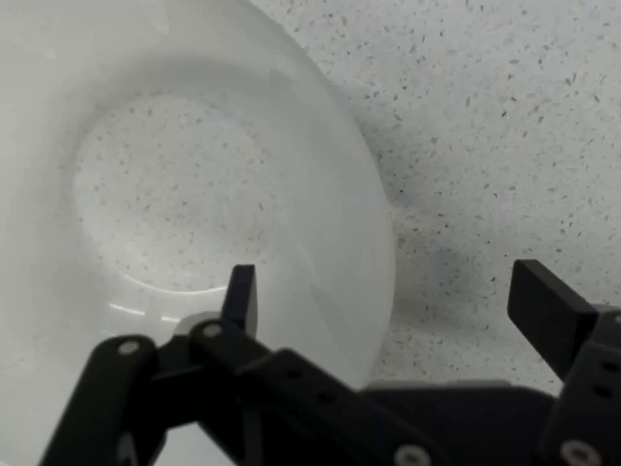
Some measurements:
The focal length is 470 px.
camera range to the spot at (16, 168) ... 0.232 m
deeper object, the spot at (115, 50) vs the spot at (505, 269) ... the spot at (505, 269)
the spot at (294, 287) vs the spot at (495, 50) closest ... the spot at (495, 50)
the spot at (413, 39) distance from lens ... 0.213 m
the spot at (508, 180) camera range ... 0.235 m
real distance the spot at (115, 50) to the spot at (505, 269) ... 0.222 m
